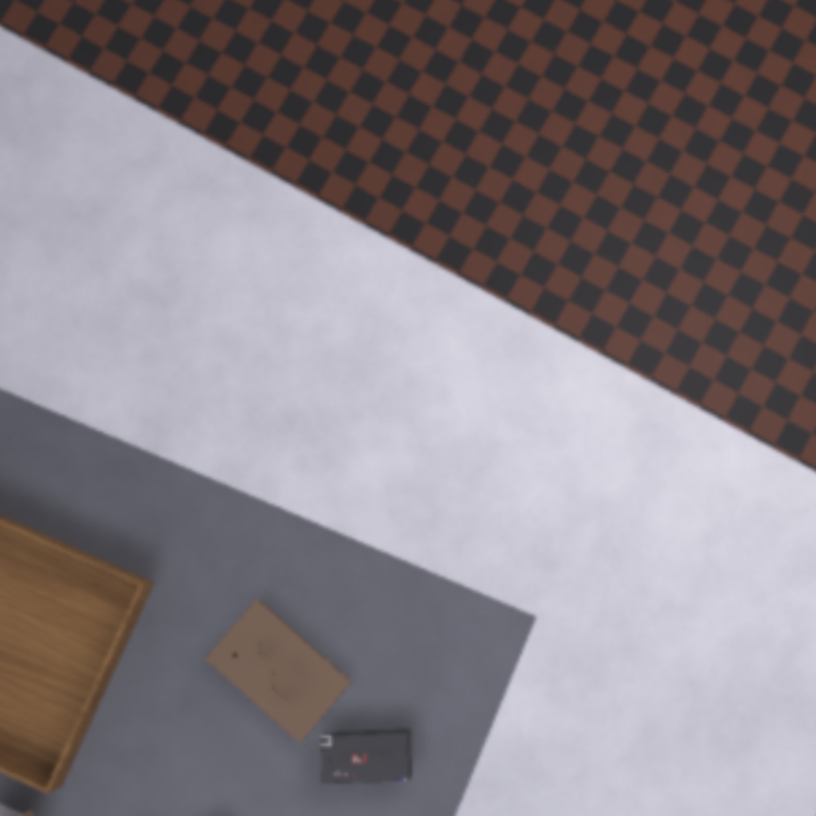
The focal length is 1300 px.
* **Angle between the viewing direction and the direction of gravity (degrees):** 8
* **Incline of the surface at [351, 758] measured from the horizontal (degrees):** 0
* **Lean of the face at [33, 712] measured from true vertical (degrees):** 90
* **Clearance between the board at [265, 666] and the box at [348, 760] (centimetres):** 1
